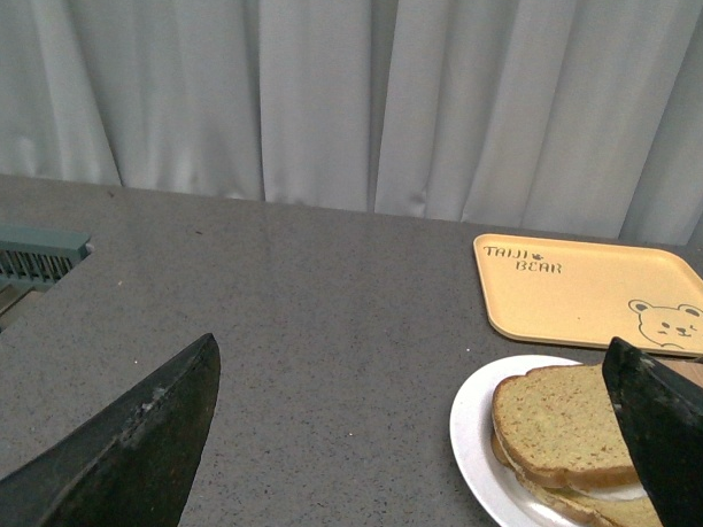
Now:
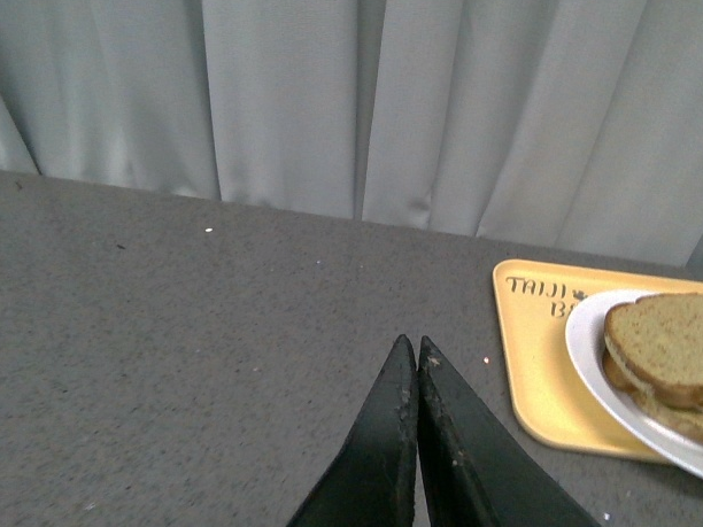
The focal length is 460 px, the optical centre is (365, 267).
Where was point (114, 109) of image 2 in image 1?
[186, 134]
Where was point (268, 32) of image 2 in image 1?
[307, 76]
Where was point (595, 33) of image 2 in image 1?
[533, 73]
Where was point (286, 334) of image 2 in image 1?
[329, 283]
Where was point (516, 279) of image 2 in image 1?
[490, 247]
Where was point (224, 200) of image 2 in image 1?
[268, 201]
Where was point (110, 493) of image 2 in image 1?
[232, 366]
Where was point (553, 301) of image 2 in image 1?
[517, 260]
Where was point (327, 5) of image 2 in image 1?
[350, 57]
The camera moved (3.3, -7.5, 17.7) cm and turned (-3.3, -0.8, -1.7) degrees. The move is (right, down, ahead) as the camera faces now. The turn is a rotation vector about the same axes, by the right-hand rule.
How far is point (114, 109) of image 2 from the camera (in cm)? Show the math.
Same point in image 1: (186, 134)
Lens distortion: small
With the camera's turn undone = (186, 134) rotated by (3.3, 0.8, 1.7) degrees = (195, 100)
Shift in x = 195 - 114 = 81 px
Pixels from centre = 195 - 365 = -170 px
Depth = (focal length * move right - pixels from centre * move ahead) / shift = (460 * 3.3 - (-170) * 17.7) / 81 = (1518 - (-3009)) / 81 = 4527 / 81 = 55.9 cm
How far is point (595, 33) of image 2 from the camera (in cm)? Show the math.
Same point in image 1: (533, 73)
Lens distortion: small
With the camera's turn undone = (533, 73) rotated by (3.3, 0.8, 1.7) degrees = (551, 45)
Shift in x = 551 - 595 = -44 px
Pixels from centre = 551 - 365 = 186 px
Depth = (focal length * move right - pixels from centre * move ahead) / shift = (460 * 3.3 - 186 * 17.7) / (-44) = (1518 - 3292.2) / (-44) = -1774.2 / (-44) = 40.3 cm
